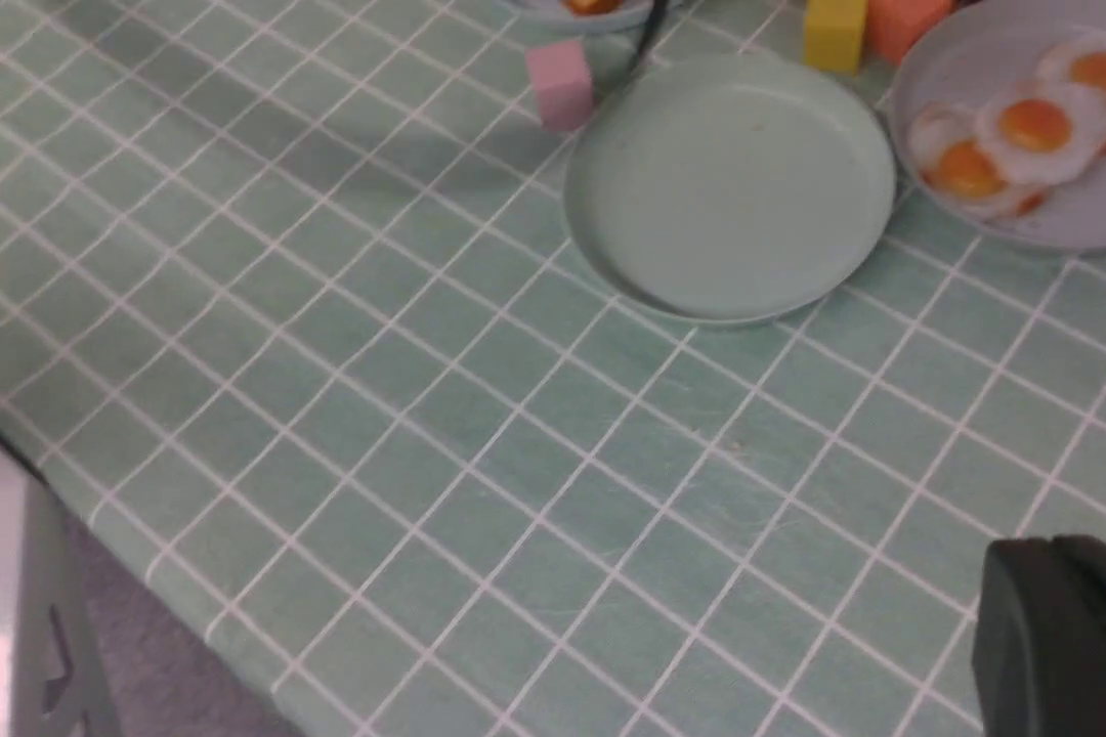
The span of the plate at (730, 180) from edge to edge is 18.5 cm.
